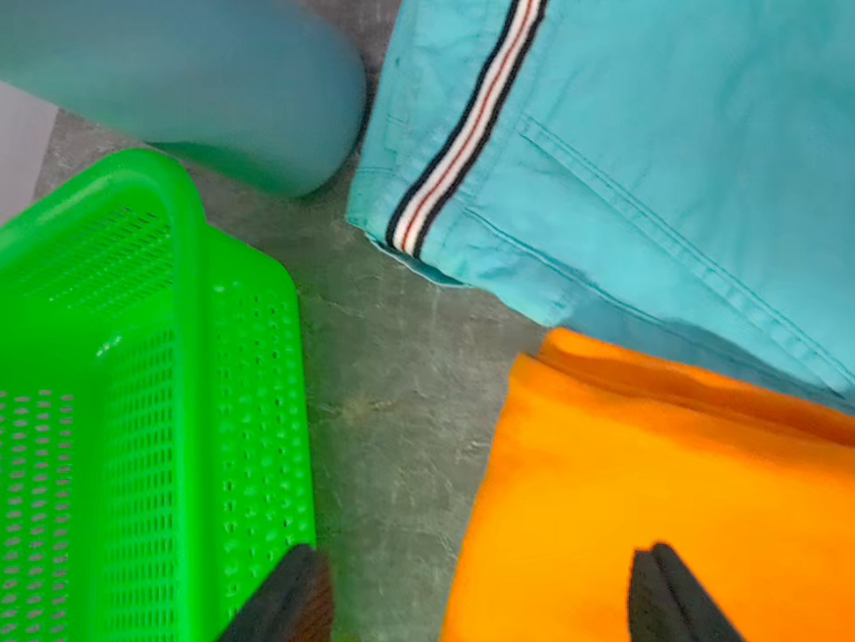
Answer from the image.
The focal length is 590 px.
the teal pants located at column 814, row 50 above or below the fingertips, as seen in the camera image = above
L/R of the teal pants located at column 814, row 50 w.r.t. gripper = right
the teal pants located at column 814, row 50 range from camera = 7.4 inches
